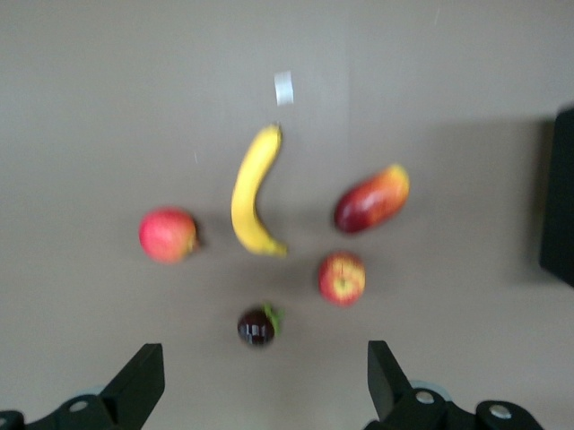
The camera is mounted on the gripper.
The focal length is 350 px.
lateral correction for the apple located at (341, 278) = right
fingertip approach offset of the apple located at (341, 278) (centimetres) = 32.8
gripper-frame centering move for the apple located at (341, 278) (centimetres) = right by 8.3 and down by 5.1
